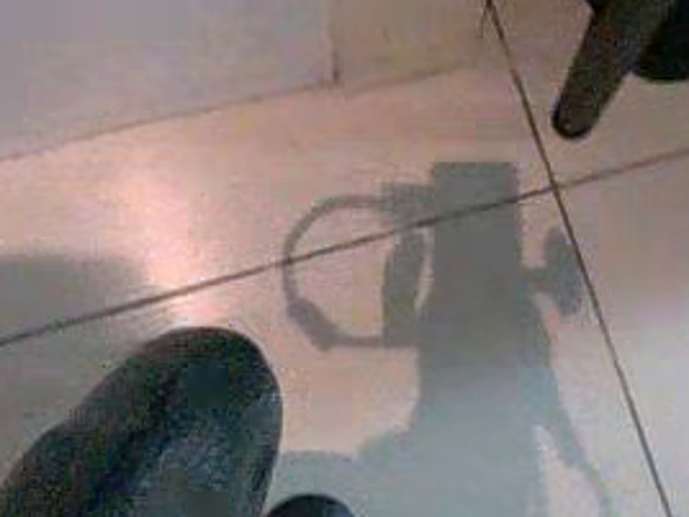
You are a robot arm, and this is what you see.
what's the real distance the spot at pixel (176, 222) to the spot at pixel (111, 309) Straight line: 6.9 cm.
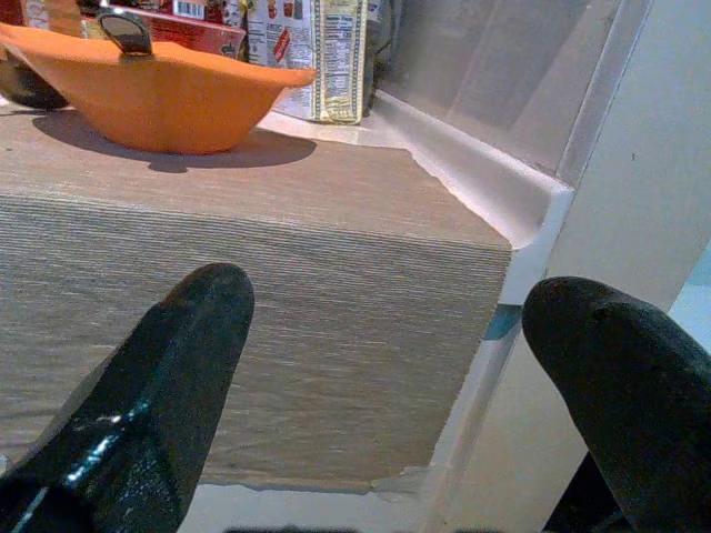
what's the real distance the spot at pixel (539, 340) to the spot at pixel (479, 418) Straight line: 23.5 cm.
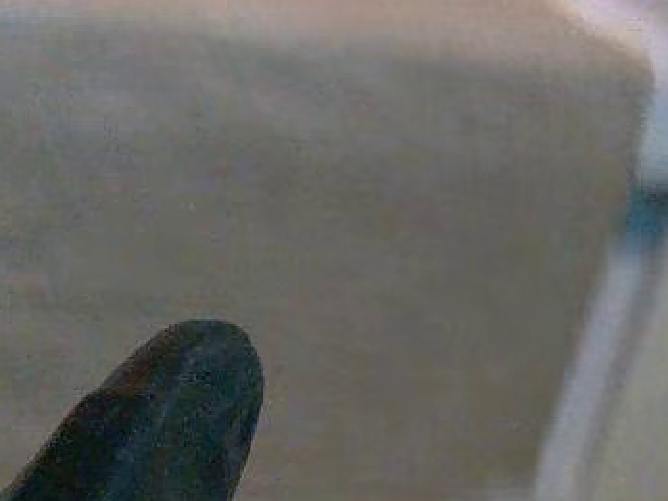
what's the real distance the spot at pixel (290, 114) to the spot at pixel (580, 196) Straight line: 9.4 cm.
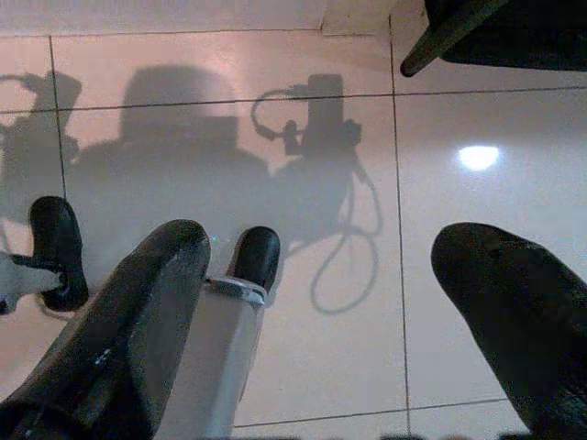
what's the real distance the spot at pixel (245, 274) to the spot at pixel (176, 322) Straight line: 54.0 cm.
